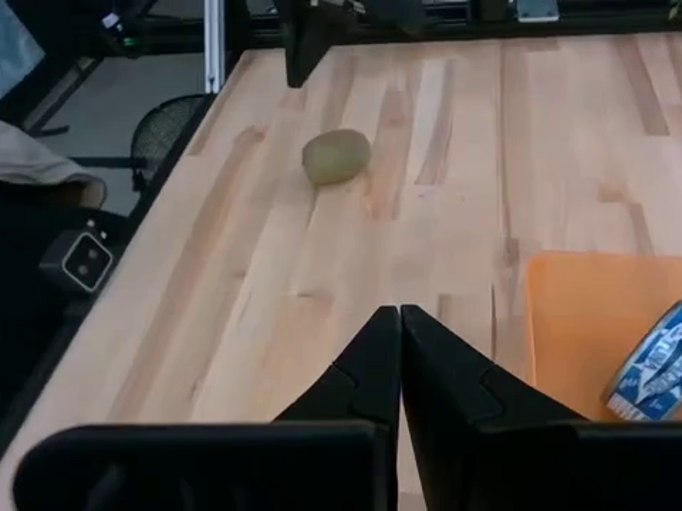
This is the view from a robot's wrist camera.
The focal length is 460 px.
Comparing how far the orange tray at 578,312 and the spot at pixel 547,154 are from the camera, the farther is the spot at pixel 547,154.
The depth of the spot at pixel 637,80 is 51 cm.
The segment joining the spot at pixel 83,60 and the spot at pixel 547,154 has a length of 289 cm.
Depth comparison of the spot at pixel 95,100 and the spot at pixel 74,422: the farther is the spot at pixel 95,100.
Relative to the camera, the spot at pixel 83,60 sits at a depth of 262 cm.
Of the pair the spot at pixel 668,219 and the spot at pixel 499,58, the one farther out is the spot at pixel 499,58.
